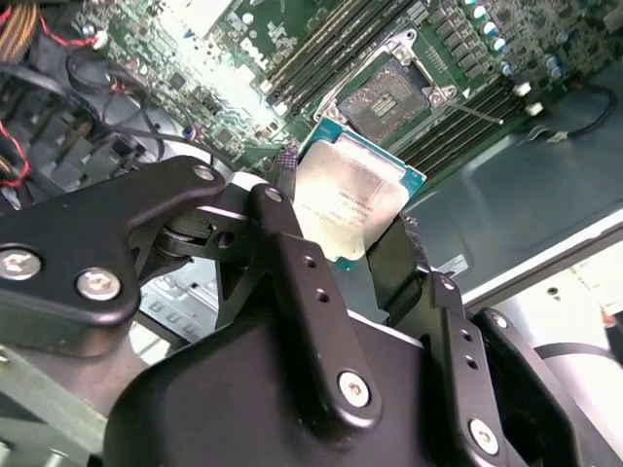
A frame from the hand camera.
Q1. the surface at (x=363, y=38) further than 200 mm from cam
A1. yes

Q2. Please determine how far apart the surface at (x=208, y=77) and the surface at (x=171, y=266) are. (Unit: millimetres) Number only.
A2. 263

Q3. Say whether the surface at (x=587, y=104) is located less than 170 mm from the camera that shot this.
A3. no

